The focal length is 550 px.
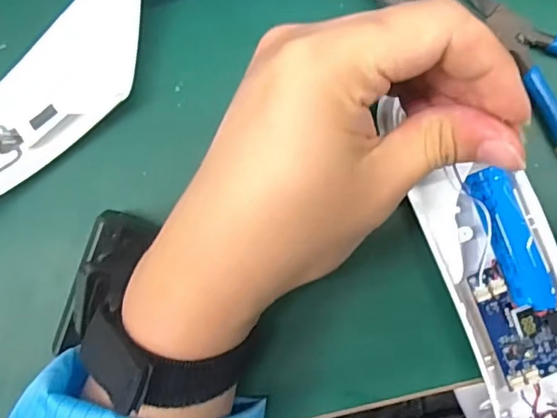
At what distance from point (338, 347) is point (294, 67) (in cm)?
15.5

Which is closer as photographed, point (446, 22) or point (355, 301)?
point (446, 22)

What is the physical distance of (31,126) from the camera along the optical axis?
0.933 feet

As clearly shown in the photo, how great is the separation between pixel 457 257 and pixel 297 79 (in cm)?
12.4

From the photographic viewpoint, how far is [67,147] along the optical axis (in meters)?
0.268

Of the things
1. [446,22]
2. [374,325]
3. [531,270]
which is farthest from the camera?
[374,325]

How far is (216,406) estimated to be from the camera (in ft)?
0.694

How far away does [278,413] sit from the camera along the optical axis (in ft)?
0.890

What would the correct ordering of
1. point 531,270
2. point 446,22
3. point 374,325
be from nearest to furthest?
point 446,22, point 531,270, point 374,325

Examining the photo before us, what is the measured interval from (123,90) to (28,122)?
56 millimetres

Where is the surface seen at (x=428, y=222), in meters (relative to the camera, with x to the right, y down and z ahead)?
(0.068, 0.006, 0.244)

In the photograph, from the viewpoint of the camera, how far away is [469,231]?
0.245 m

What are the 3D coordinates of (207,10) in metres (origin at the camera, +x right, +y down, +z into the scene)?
(-0.036, -0.101, 0.280)

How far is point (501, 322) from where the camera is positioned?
0.796 ft

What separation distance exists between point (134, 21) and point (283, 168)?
0.470 ft

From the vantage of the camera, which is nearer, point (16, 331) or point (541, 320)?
point (541, 320)

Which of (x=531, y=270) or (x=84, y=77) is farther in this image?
(x=84, y=77)

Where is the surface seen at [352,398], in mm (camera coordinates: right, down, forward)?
(37, 94, 268)

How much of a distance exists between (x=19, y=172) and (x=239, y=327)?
0.151 meters

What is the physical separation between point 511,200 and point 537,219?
1.5cm

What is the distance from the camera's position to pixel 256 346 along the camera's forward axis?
27.3cm

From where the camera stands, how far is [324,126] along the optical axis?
16.6 centimetres

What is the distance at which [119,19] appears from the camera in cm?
26.4
